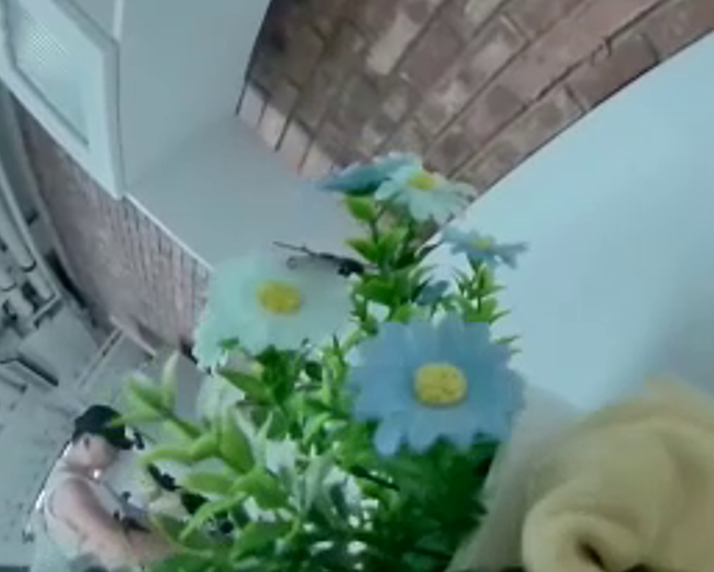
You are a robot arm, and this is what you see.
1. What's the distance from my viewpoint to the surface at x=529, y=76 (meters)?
It's roughly 0.524 meters from the lens.
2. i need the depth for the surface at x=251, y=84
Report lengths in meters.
About 0.874 meters.
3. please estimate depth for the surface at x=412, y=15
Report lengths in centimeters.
I'd say 57.7 centimeters.
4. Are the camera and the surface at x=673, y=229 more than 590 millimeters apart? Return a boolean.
False
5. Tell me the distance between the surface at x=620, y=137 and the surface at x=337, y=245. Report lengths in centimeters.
Looks like 52.5 centimeters.
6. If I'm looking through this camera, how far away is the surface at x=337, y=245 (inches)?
32.3 inches or so.
